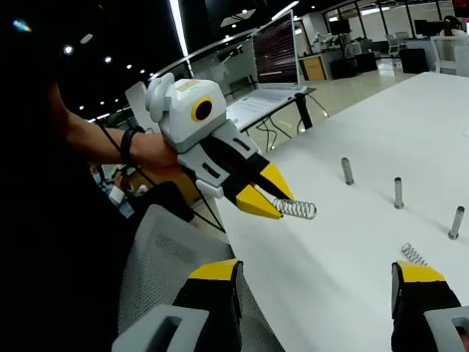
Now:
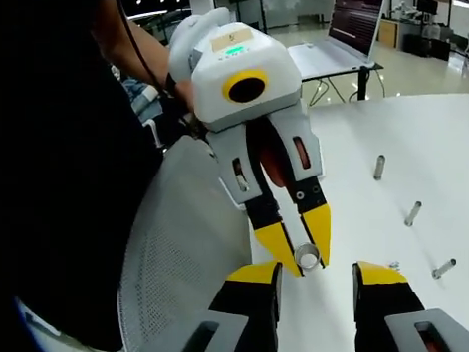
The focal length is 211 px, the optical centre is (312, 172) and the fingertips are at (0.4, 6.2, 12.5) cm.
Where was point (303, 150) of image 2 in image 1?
[242, 143]
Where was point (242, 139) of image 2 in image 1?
[203, 152]
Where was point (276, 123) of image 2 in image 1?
[219, 135]
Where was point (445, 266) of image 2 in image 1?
[456, 220]
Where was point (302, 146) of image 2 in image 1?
[240, 141]
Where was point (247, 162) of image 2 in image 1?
[212, 162]
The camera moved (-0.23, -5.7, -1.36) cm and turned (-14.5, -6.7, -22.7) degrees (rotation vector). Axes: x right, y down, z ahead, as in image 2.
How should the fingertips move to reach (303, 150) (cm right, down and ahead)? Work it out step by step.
Match in image 1: (242, 143)
Lens distortion: small
Without the rotation = (242, 143) rotated by (14.5, 6.7, 22.7) degrees = (291, 66)
Parallax in y = 66 − 150 = -84 px
Pixels from centre = 66 − 172 = -106 px
Depth = (focal length × move down − pixels from centre × move ahead) ÷ parallax = (211 × (-5.7) − (-106) × (-1.36)) ÷ (-84) = (-1202.7 − 144.16) ÷ (-84) = -1346.86 ÷ (-84) = 16.0 cm
Right of the camera = (x − centre x) × depth ÷ focal length = (303 − 312) × 16.0 ÷ 211 = -0.7 cm
Down from the camera = (y − centre y) × depth ÷ focal length = (150 − 172) × 16.0 ÷ 211 = -1.7 cm
From the fingertips = (right, down, depth) − fingertips = (-0.7, -1.7, 16.0) − (0.4, 6.2, 12.5) = (-1.1, -7.9, 3.5) cm
Between the fingers? no
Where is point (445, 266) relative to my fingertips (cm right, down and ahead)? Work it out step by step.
Match in image 1: (456, 220)
Lens distortion: too large to triangulate
Depth ≈ 23.6 cm
Right of the camera ≈ 18.9 cm
Down from the camera ≈ 13.4 cm
From the fingertips = (right, down, depth) − fingertips = (18.9, 13.4, 23.6) − (0.4, 6.2, 12.5) = (18.5, 7.2, 11.1) cm
Between the fingers? no
